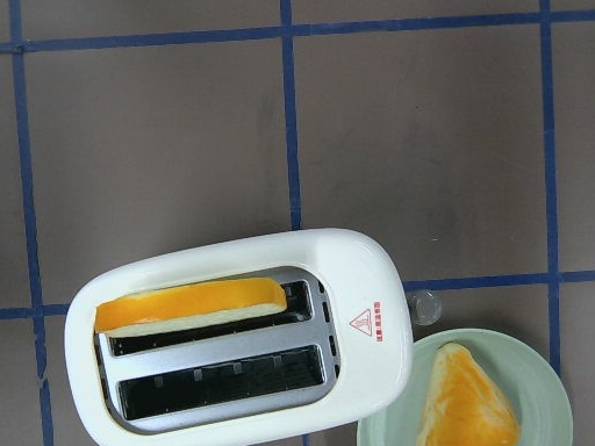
**Could a parallel gripper set to 50 mm close around the toaster? True or false?**
false

**Actual length of the toaster, please. Measure in millimeters. No need to be exact.**
217 mm

**Please report the distance between the lens and the toaster. Measure in millimeters. No need to be exact.**
350 mm

